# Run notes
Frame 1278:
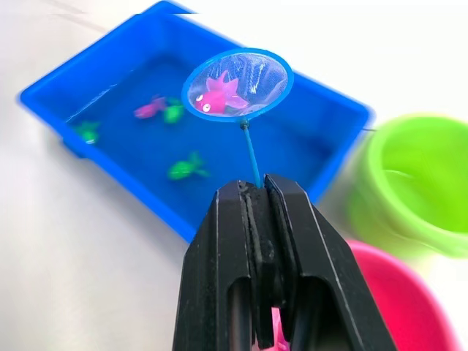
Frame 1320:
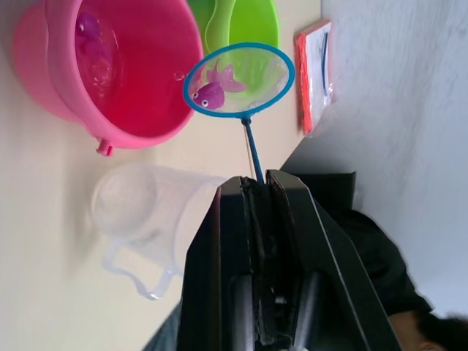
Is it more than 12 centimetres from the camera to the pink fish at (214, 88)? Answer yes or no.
yes

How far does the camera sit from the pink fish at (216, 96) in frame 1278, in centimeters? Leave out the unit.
20

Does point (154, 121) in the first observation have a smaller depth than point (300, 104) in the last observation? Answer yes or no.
yes

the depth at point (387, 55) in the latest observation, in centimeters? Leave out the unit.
71

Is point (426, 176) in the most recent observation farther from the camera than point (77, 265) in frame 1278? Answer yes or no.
yes

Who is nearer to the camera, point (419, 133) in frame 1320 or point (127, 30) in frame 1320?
point (127, 30) in frame 1320

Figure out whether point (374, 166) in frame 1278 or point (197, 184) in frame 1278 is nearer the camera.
point (374, 166) in frame 1278

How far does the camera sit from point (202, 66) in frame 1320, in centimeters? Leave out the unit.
21

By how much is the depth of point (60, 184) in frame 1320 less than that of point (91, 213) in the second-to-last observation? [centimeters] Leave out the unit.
5

